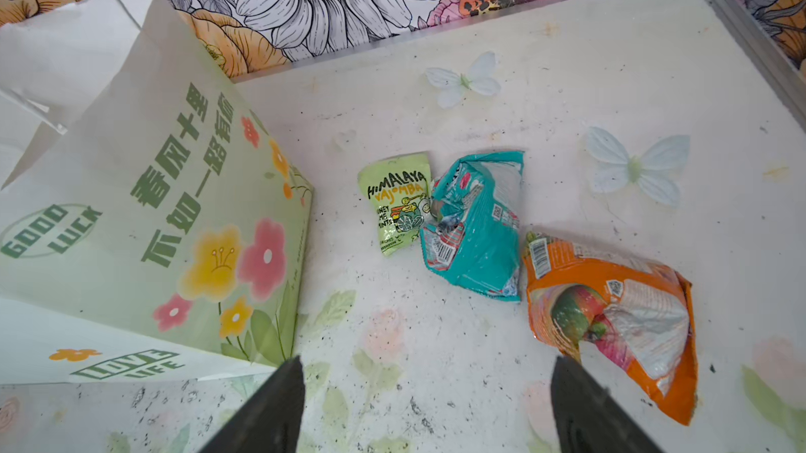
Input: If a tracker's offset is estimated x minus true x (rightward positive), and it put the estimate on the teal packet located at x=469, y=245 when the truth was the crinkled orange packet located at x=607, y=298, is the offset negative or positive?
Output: Negative.
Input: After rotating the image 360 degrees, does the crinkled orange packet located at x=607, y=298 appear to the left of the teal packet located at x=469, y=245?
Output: No.
